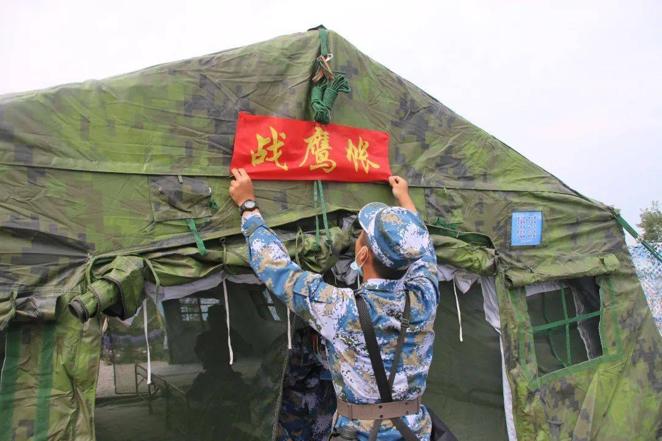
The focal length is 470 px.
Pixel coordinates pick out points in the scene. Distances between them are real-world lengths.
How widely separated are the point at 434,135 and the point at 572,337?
2046 mm

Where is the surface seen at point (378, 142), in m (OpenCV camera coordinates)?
(0.31, -0.51, 3.03)

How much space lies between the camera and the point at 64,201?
2.08 m

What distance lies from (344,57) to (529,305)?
7.71 ft

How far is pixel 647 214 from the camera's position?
14773 millimetres

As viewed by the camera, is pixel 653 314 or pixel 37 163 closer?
pixel 37 163

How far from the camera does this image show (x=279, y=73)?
2.69 metres

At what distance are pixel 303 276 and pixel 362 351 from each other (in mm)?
422

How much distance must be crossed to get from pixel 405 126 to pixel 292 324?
1.52 meters

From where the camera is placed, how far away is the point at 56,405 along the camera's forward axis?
6.26 ft

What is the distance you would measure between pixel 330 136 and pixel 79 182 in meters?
1.38

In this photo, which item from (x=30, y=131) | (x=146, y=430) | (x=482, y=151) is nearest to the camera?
(x=30, y=131)

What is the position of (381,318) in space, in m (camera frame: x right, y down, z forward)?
(0.22, 0.43, 2.06)

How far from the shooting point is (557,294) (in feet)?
12.5

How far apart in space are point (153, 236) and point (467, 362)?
2.68 m

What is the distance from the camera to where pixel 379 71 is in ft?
10.2

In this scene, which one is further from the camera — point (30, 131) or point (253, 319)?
point (253, 319)

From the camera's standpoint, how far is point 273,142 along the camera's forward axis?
2609 millimetres

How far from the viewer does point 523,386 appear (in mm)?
3133

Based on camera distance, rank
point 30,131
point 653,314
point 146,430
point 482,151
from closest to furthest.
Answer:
point 30,131, point 146,430, point 482,151, point 653,314

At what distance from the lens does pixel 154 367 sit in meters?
2.83

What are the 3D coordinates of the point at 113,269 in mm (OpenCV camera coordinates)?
(-940, 211, 2014)
